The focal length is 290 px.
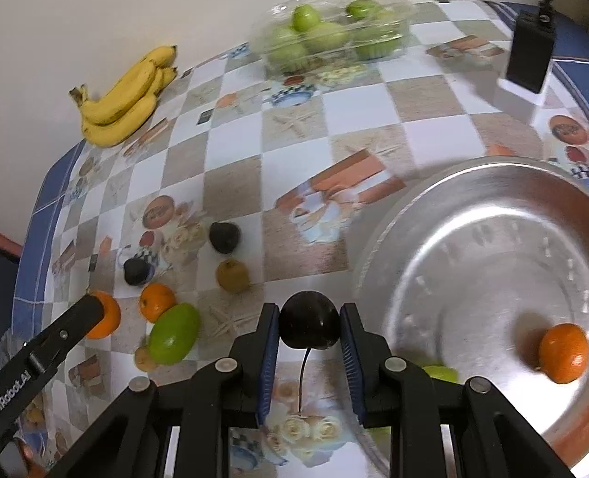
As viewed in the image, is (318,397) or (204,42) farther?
(204,42)

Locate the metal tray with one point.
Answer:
(484, 208)

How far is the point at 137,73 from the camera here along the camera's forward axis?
1.113 feet

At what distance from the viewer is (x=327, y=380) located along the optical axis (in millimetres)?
176

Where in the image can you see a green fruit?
(440, 372)

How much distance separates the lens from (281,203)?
23.7cm

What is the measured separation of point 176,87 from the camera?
39.4cm

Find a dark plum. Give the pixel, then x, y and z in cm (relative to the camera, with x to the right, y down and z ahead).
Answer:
(309, 320), at (0.6, 3.3, 11.2)

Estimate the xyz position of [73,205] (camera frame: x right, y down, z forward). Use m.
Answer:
(-0.396, -0.059, 0.394)

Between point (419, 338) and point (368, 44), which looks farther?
point (368, 44)

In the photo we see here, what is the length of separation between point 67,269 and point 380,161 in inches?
17.87

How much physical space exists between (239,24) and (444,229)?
1.356 feet

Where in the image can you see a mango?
[174,333]

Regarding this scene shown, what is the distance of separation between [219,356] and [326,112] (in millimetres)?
240

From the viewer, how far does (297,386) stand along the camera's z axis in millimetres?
181

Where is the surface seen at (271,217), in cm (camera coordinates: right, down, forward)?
(-1.9, -1.8, 23.5)

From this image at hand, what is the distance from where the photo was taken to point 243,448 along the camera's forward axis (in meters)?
0.17

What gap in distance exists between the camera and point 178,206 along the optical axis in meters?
0.28

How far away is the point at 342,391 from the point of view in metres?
0.17

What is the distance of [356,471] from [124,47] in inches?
24.49
